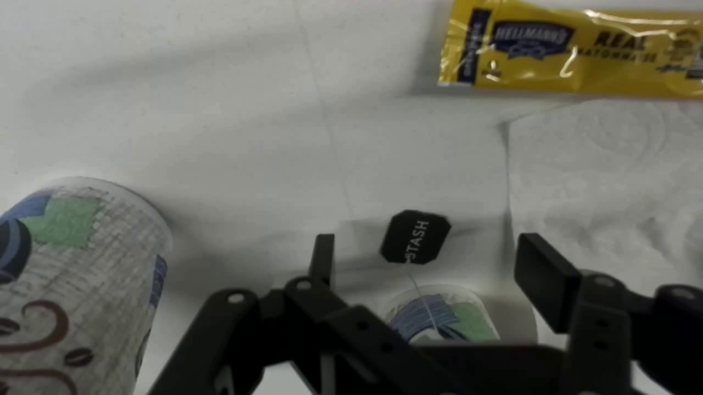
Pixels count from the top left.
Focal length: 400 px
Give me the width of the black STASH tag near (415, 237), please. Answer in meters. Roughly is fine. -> 0.03 meters
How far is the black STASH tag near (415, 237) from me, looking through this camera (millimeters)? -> 192 millimeters
